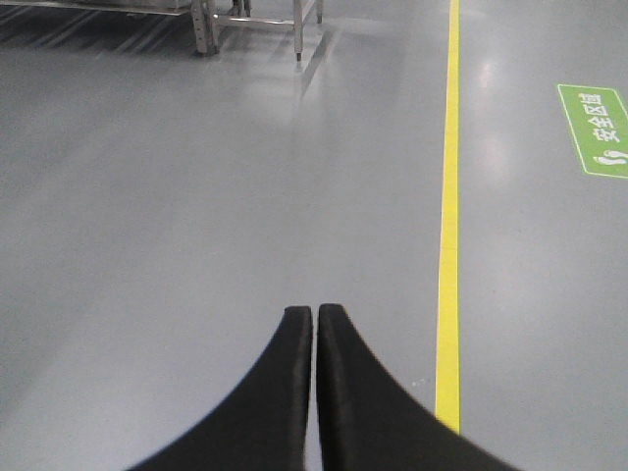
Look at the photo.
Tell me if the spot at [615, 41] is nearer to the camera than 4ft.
nope
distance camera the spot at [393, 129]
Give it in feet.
6.8ft
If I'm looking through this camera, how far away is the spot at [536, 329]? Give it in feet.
4.3ft
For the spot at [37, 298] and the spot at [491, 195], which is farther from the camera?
the spot at [491, 195]
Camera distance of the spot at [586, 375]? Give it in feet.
3.9ft
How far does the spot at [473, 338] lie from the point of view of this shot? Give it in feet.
4.2ft
